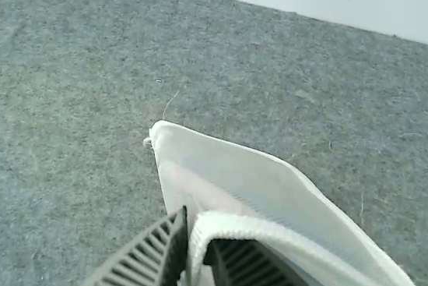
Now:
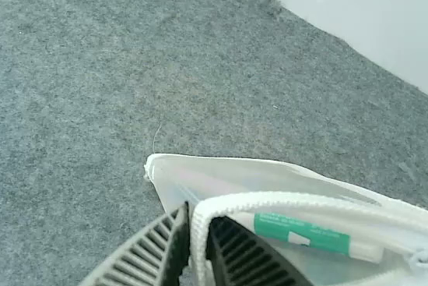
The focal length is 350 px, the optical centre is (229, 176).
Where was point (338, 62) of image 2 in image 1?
[210, 14]
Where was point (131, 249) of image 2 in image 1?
on the gripper
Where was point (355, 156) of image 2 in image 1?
[252, 100]
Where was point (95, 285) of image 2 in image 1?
on the gripper
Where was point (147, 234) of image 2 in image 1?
on the gripper
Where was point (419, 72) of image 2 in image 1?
out of view
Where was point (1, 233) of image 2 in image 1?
out of view
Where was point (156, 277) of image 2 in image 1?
on the gripper
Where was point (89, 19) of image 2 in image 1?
out of view
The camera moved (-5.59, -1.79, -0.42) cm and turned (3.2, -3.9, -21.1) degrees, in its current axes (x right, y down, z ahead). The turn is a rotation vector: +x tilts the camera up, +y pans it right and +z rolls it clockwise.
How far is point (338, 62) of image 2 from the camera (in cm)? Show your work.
Match in image 1: (210, 14)
Lens distortion: small
Without the rotation = (210, 14) rotated by (-3.2, 3.9, 21.1) degrees = (288, 44)
Shift in x = 288 - 338 = -50 px
Pixels from centre = 288 - 229 = 59 px
Depth = (focal length · move right - pixels from centre · move ahead) / shift = (350 · (-5.59) - 59 · (-0.42)) / (-50) = (-1956.5 - (-24.78)) / (-50) = -1931.72 / (-50) = 38.6 cm
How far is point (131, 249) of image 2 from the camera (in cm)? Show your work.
Match in image 1: it moves with the camera, so can't triangulate
Depth ≈ 10.8 cm
